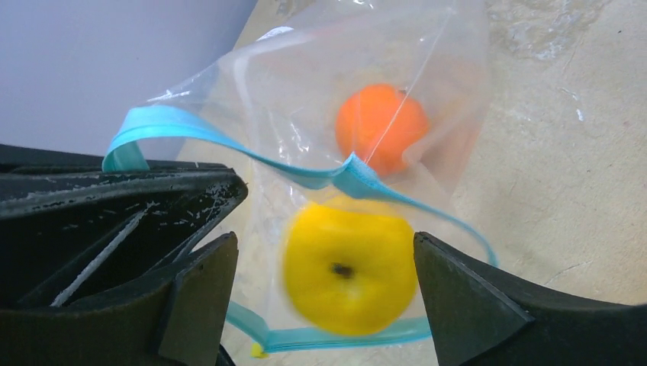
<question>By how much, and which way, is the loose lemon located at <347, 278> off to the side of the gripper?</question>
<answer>Right by 0.4 in.</answer>
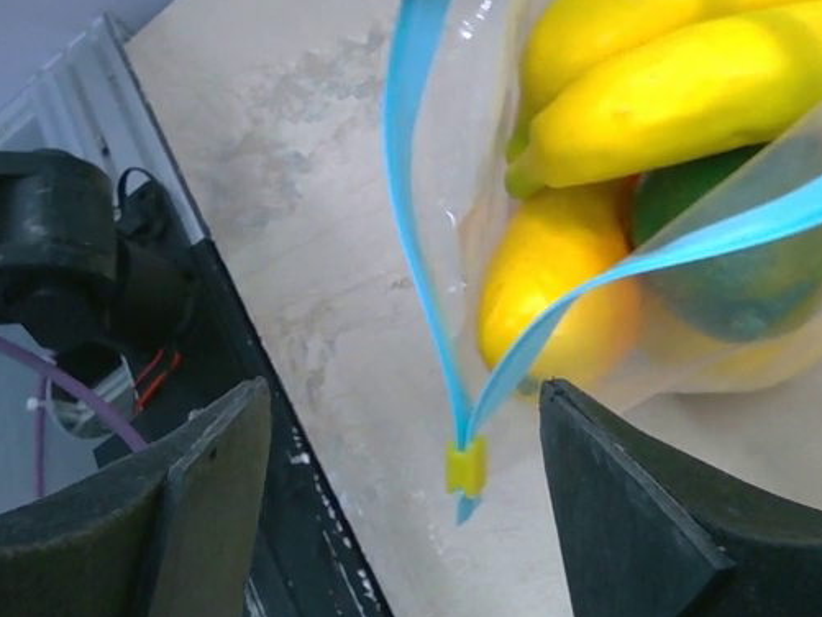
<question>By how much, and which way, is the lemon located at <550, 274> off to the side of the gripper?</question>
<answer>Right by 1.8 in.</answer>
